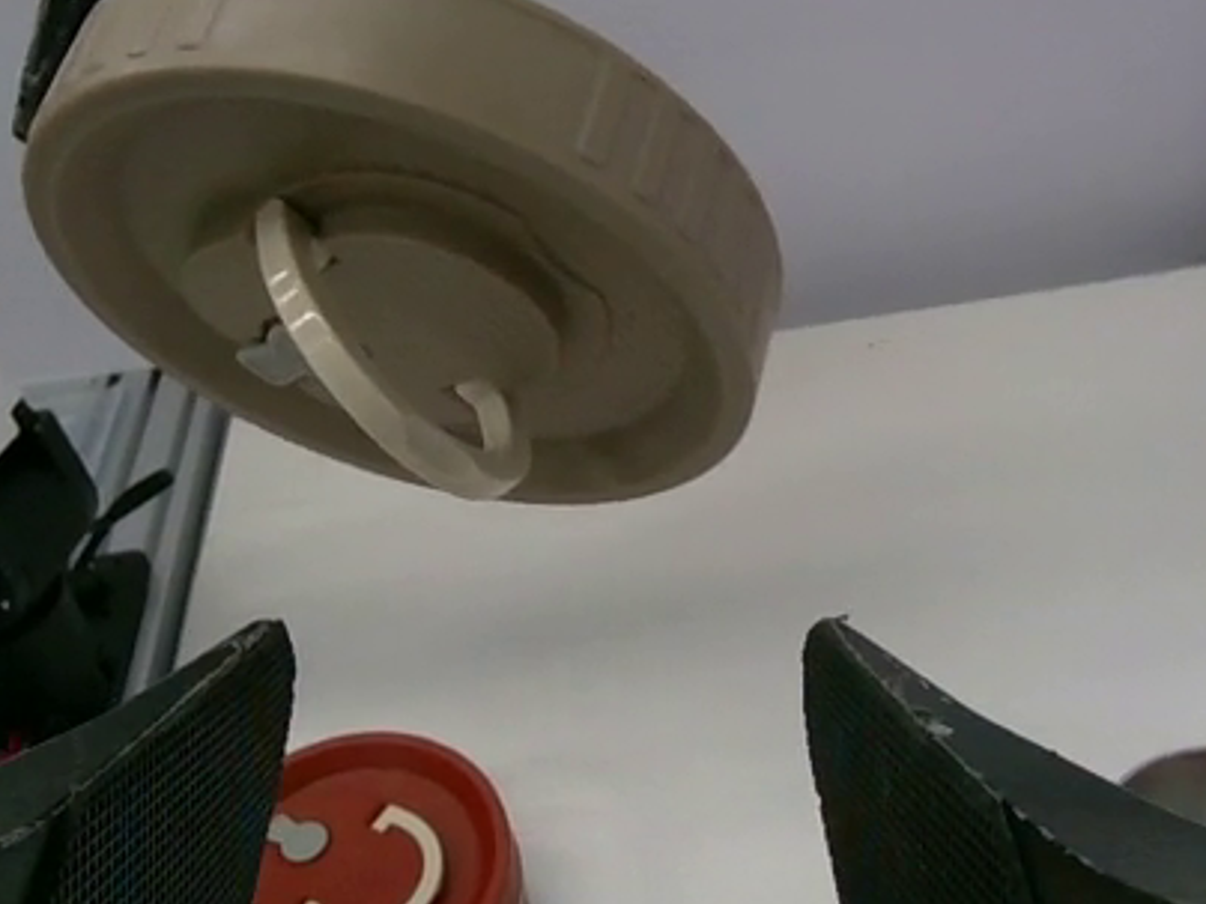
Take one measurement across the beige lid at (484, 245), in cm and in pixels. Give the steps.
Physical size ≈ 10.0 cm
Edges: (51, 91), (765, 346)
Apparent size = √((765 − 51)² + (346 − 91)²) = 758 px
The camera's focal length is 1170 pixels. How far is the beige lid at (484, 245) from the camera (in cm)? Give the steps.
Depth = focal length × physical size / apparent size = 1170 × 10.0 / 758 = 15.4 cm
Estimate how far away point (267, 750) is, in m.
0.147
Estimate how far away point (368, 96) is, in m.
0.132
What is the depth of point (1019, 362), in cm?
69.8
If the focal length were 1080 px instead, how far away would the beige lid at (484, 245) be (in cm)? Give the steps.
Depth = focal length × physical size / apparent size = 1080 × 10.0 / 758 = 14.2 cm
